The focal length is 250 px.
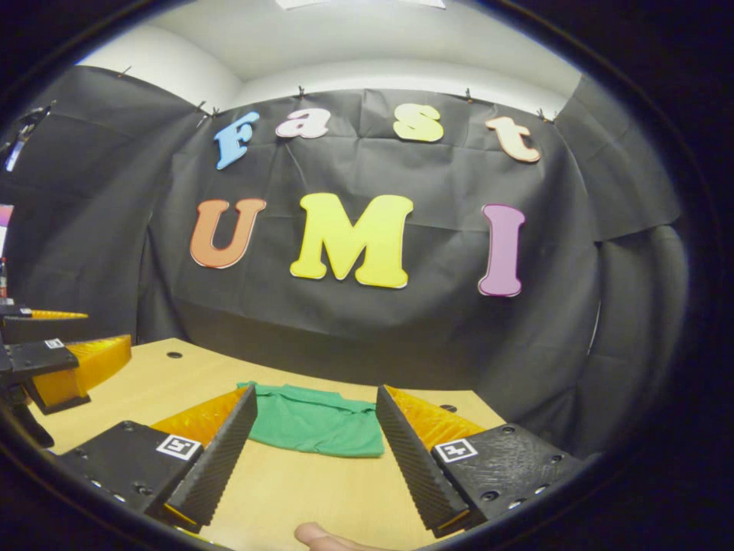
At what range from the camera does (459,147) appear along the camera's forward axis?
773mm

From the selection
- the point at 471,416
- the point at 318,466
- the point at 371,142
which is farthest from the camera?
the point at 371,142

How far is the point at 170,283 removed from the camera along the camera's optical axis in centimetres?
70.9

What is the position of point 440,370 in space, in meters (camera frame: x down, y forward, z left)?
(0.328, 0.686, -0.240)

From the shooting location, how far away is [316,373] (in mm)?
702

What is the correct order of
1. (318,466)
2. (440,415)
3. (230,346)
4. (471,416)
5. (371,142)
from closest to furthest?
(440,415)
(318,466)
(471,416)
(230,346)
(371,142)

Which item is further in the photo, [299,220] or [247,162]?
[247,162]

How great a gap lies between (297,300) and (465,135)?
3.172 ft

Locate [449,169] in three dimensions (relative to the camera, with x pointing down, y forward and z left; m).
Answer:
(-0.418, 0.757, -0.311)

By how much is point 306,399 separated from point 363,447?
228 millimetres

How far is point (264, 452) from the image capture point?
29.7 centimetres

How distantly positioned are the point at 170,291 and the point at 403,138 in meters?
1.13

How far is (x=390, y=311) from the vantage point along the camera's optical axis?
681 mm

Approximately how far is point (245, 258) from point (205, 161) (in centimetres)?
65.7

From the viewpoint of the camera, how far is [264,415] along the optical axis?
408 millimetres

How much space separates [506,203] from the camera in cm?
70.3

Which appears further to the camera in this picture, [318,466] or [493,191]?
[493,191]

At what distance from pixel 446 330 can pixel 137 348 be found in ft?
3.25

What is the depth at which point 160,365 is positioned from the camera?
46.7cm

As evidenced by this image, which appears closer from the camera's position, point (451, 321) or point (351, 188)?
point (451, 321)

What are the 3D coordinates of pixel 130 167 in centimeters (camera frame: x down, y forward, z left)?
(-54.3, 54.5, 94.3)

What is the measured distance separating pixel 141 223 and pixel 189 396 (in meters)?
0.82

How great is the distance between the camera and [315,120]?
85.2cm
